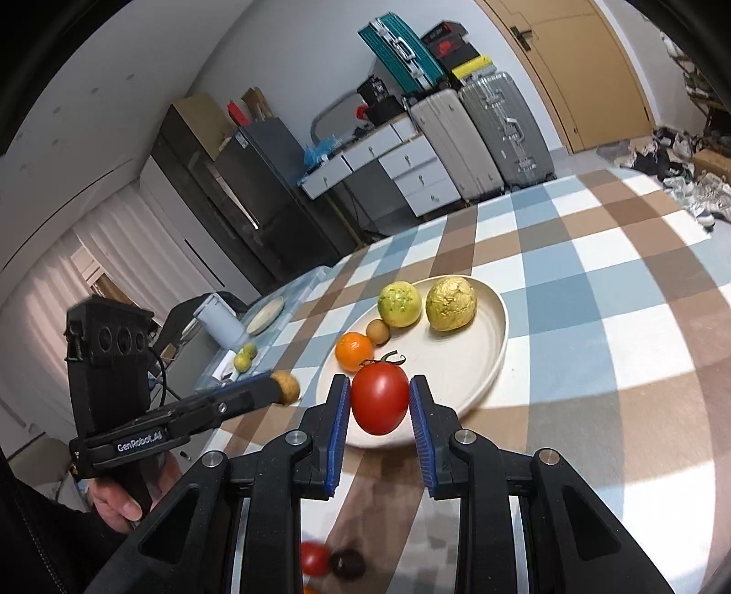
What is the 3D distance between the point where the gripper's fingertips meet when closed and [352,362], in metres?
0.17

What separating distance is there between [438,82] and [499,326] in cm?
188.1

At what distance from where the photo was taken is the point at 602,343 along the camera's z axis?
0.16 meters

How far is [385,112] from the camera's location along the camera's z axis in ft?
5.16

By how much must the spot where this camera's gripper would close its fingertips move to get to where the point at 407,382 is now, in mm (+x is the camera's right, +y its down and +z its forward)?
(13, -4, 3)

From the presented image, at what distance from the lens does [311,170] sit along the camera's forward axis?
6.797ft

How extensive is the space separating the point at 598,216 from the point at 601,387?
9.53 inches

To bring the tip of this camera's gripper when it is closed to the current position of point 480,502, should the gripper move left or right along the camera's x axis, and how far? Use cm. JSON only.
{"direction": "right", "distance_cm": 2.3}

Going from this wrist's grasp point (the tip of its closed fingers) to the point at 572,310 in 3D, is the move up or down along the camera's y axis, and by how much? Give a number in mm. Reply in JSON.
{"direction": "up", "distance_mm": 42}

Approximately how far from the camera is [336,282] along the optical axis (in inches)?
23.85

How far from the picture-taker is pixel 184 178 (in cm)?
246.1

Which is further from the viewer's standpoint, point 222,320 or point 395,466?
point 222,320

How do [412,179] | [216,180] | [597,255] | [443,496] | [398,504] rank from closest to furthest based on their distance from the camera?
[443,496]
[398,504]
[597,255]
[412,179]
[216,180]

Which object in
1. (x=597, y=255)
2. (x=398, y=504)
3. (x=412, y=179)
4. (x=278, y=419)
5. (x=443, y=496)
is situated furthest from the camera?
(x=412, y=179)

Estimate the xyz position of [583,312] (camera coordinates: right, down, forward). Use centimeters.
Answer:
(17.4, -0.3, 19.1)

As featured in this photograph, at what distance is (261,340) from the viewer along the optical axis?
92.3 cm

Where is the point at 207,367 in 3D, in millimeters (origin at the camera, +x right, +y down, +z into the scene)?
(-829, 250, 1170)

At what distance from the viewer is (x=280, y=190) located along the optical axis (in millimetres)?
2205

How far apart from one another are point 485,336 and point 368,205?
2.76 m

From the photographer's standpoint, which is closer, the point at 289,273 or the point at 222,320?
the point at 222,320

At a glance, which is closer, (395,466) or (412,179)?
(395,466)

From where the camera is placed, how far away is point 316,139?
7.750 feet

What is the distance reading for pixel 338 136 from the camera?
2282mm

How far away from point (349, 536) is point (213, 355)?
53.43 inches

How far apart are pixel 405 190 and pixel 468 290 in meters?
1.89

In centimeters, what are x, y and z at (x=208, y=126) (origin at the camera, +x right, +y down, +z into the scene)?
(-183.4, -204.9, 208.7)

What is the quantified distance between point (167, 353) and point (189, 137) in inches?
97.37
